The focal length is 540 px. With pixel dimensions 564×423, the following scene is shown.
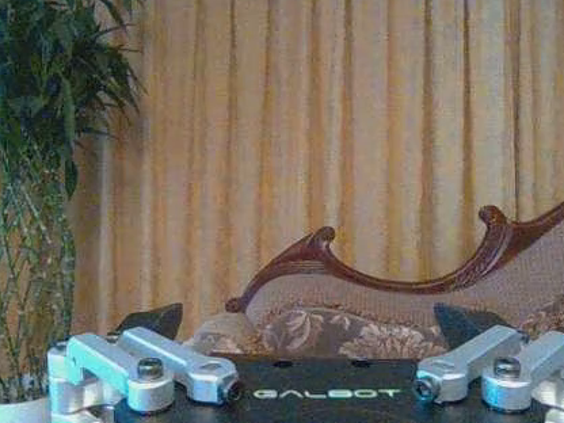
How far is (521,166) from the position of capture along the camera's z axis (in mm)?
2296

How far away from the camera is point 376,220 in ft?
7.736

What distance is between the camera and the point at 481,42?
7.371 ft

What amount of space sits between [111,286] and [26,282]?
62.8 centimetres

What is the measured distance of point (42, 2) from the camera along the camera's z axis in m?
1.721

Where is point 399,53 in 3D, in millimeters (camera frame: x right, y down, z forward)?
(517, -697, 2322)

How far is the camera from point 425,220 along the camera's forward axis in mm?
2336

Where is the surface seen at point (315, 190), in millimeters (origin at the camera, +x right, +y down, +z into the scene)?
(148, -96, 2387)

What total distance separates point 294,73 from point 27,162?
1180mm

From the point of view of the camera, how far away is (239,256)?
246.2cm

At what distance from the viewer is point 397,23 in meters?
2.317

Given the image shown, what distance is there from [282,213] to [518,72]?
119.6 centimetres

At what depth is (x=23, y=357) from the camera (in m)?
1.911

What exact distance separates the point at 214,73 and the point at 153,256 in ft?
2.927

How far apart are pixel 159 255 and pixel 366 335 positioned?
123.0cm

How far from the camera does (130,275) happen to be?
2.509m

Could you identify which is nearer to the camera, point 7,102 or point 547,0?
point 7,102

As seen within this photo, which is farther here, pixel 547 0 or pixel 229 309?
pixel 547 0

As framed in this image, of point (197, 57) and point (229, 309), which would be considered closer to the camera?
point (229, 309)

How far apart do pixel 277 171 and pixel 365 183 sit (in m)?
0.398

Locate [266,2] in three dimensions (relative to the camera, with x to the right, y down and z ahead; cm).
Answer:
(-7.1, -95.6, 239.3)
